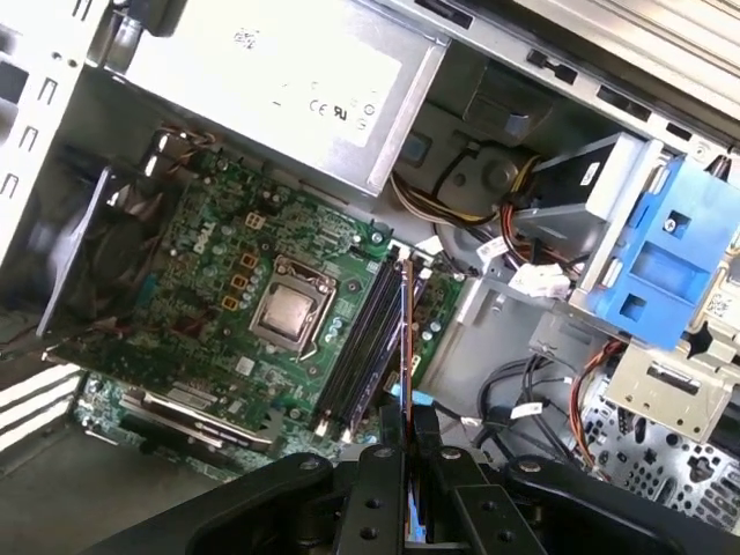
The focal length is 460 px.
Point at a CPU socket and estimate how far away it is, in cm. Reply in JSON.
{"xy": [298, 294], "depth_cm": 35.8}
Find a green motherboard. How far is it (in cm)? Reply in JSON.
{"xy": [258, 283], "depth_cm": 36.1}
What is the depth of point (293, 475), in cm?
10.2
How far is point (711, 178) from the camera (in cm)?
20.9
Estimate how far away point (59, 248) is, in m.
0.218
